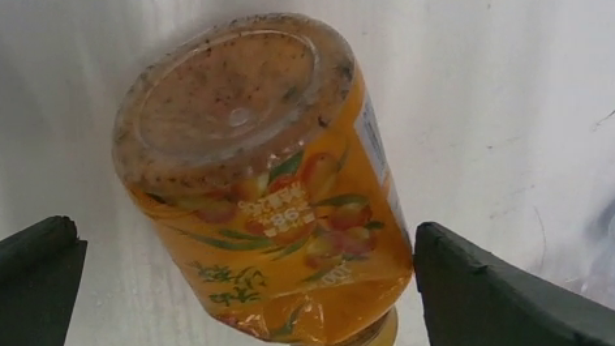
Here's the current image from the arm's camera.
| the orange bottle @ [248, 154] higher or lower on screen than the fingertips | higher |
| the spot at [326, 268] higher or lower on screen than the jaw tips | lower |
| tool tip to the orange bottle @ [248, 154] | 0.034 m |
